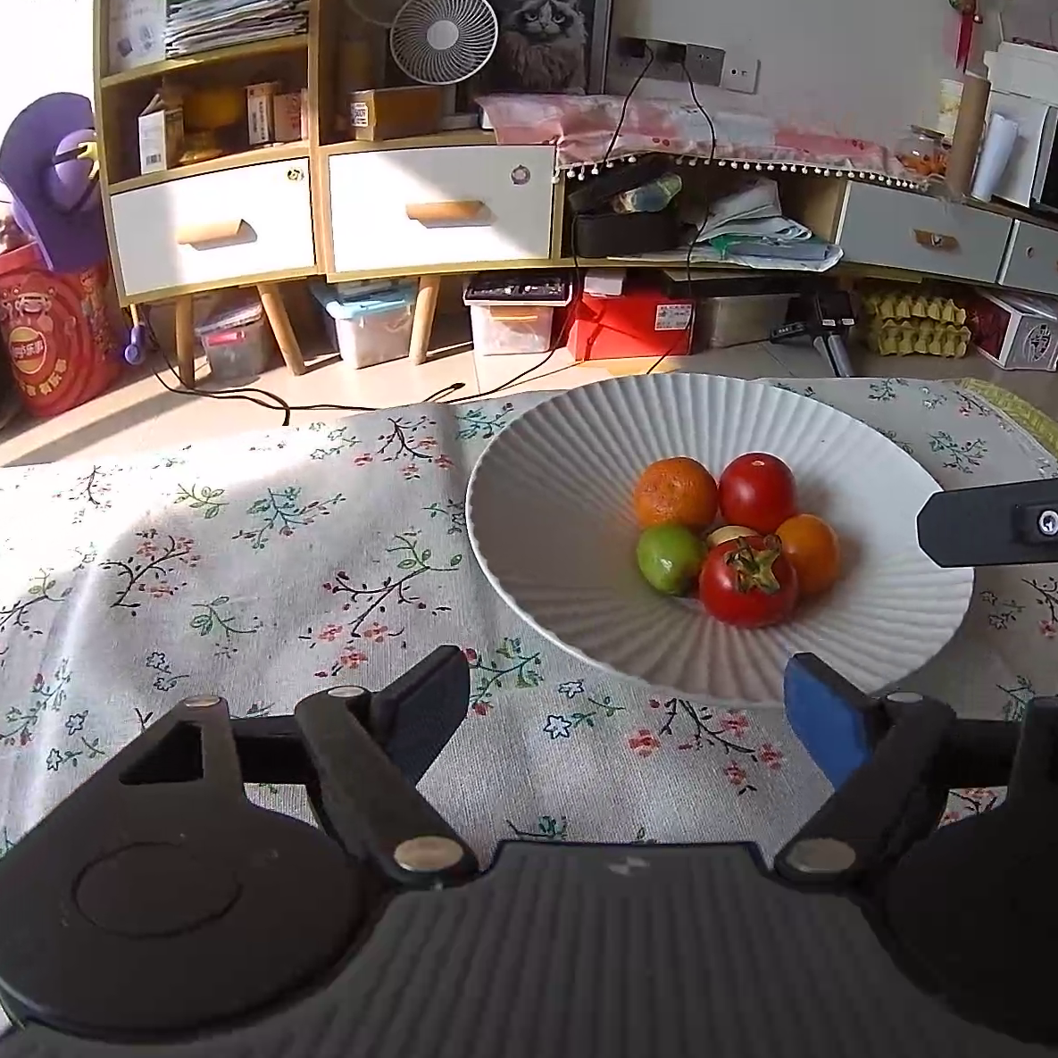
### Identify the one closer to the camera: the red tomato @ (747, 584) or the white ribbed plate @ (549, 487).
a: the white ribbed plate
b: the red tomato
b

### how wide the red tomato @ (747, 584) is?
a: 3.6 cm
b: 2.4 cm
a

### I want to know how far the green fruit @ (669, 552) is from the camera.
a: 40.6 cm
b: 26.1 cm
b

